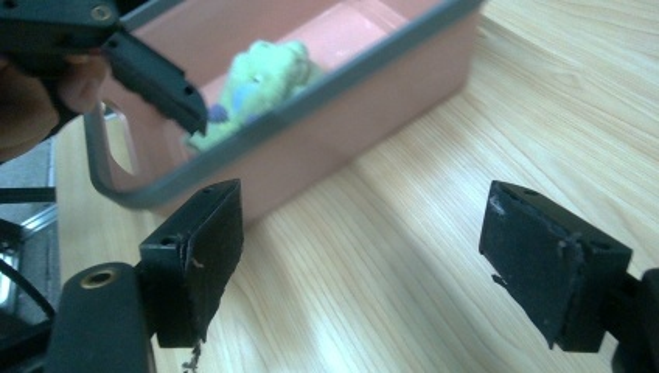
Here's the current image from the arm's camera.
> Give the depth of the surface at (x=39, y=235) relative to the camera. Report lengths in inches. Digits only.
46.9
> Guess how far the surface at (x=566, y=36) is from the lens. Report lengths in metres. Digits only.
0.256
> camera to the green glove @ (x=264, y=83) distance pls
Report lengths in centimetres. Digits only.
24.8
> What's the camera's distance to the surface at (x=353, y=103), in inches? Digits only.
8.0
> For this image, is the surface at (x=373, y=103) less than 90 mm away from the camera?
no
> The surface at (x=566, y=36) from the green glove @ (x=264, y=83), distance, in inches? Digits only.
9.1
